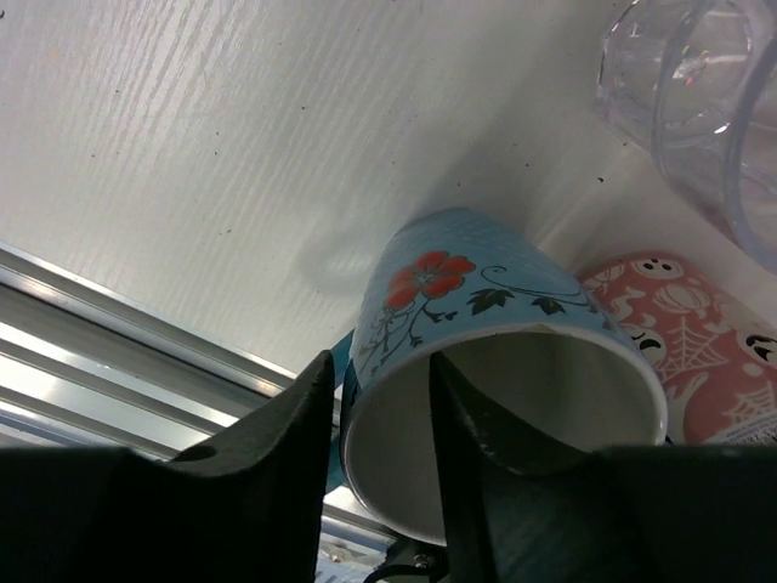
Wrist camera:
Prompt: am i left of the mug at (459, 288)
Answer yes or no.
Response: yes

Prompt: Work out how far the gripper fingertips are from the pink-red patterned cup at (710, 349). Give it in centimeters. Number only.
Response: 10.5

